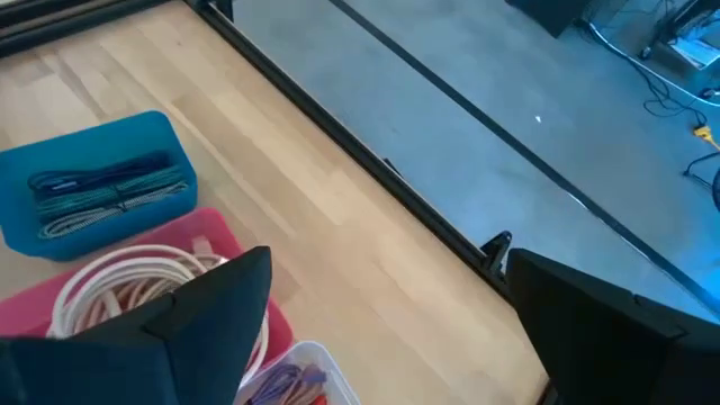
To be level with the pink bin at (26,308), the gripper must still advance 20 centimeters.
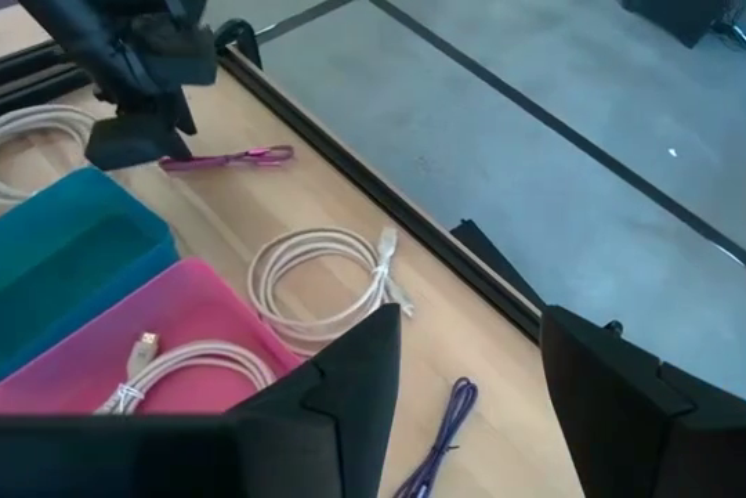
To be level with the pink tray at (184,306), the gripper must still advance 30 centimeters.
